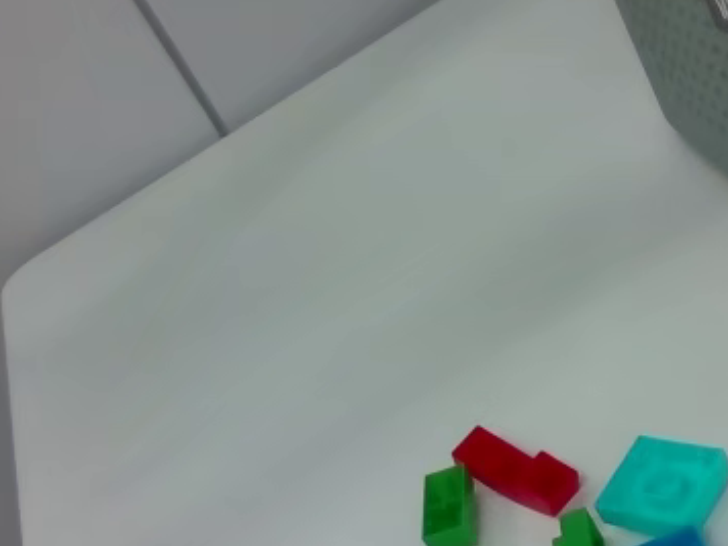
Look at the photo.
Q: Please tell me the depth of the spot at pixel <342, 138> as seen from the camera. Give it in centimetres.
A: The spot at pixel <342, 138> sits about 74.1cm away.
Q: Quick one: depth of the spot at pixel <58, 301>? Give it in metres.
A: It's about 0.759m away.
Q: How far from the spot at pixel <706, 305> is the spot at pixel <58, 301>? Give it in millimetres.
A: approx 432mm
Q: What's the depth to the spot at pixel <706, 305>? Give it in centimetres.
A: Close to 46.2cm.
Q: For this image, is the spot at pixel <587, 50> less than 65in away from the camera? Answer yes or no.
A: yes
